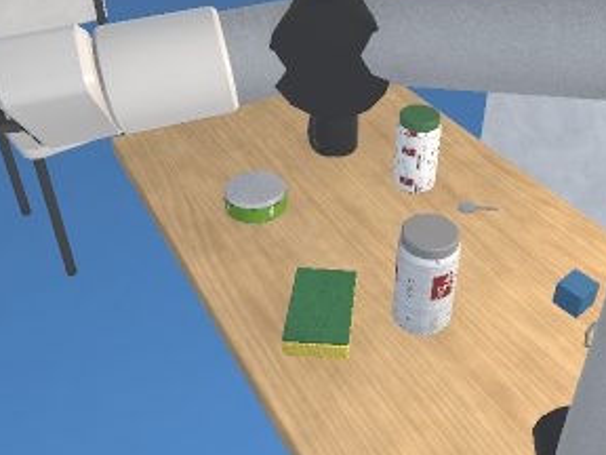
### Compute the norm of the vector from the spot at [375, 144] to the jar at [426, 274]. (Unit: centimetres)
41.5

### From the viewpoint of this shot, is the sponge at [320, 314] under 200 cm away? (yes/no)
yes

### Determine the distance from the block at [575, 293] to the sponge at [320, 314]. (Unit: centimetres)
29.5

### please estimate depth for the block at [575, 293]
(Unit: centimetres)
74.3

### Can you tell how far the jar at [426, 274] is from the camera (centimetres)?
68.1

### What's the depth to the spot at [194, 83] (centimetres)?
37.6

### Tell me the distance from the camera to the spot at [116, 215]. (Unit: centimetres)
236.1

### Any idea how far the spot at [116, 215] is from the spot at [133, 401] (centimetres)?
77.8

